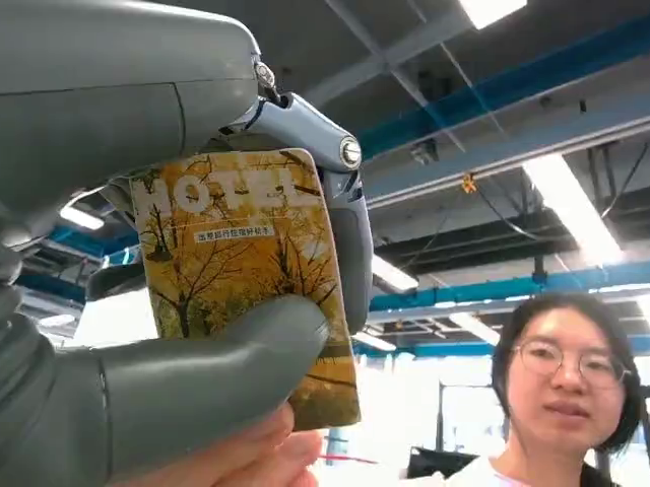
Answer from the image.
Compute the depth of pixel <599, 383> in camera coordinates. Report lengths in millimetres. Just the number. 570
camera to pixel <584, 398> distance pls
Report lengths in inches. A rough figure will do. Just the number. 22
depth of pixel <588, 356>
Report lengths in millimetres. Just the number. 576
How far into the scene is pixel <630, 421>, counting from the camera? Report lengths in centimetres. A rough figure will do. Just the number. 59
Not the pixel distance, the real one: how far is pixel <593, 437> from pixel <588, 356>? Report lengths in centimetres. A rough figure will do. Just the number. 10
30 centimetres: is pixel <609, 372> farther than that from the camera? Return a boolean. True
